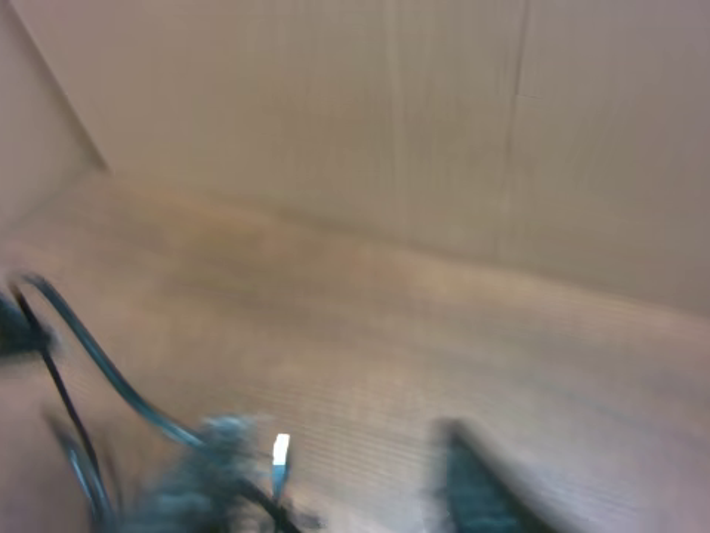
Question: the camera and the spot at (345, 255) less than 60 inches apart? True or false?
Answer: true

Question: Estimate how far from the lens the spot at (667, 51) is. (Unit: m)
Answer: 0.414

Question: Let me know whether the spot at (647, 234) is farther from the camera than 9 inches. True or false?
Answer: true

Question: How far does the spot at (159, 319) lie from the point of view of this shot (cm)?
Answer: 70.2

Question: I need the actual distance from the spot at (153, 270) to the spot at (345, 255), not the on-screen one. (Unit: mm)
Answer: 319

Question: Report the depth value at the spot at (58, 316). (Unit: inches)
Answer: 29.2

